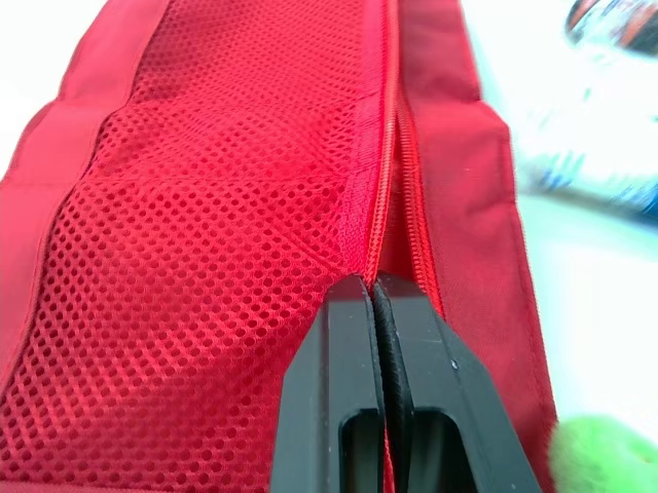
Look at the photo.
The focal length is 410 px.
**Is point 191,77 less than 10 centimeters out from the lens? True or false?**
false

**point 407,353 further from lens than point 171,340
True or false?**
false

**Do you think point 367,270 or point 32,184 is closer to the camera?**
point 367,270

**what is distance of point 343,75 to the camera
Give it in centimeters. No need to be exact. Digits only.**
16

**Depth reading at point 151,348 (centimeters)? No need to be exact. Digits only.**
11

